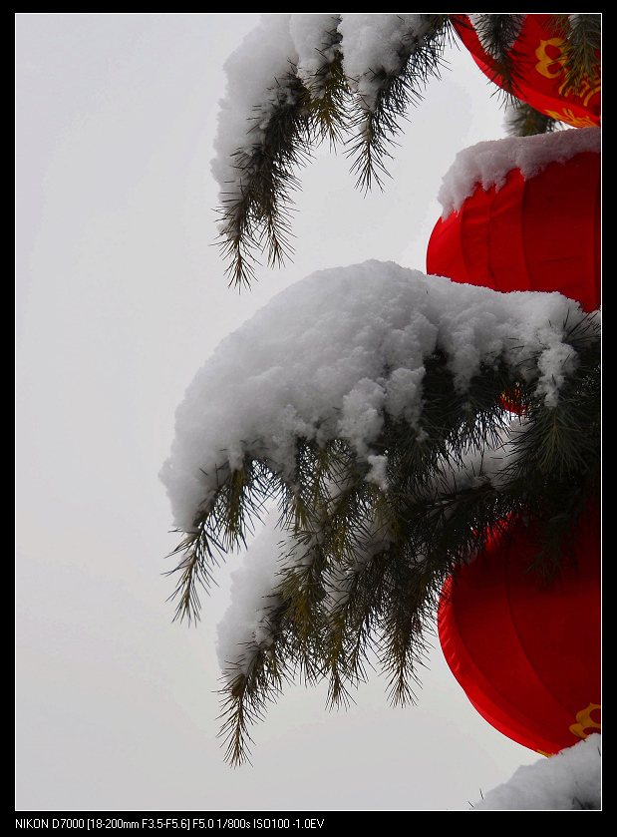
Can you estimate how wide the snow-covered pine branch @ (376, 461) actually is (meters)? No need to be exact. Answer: 0.53 meters
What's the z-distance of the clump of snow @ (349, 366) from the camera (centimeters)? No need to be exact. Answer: 125 centimeters
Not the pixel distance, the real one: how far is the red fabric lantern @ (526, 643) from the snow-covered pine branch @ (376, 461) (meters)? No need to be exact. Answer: 0.34 meters
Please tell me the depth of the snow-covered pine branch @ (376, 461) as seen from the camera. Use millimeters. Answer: 1227 millimeters
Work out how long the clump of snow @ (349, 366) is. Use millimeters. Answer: 450 millimeters
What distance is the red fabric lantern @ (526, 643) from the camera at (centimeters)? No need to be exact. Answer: 140 centimeters
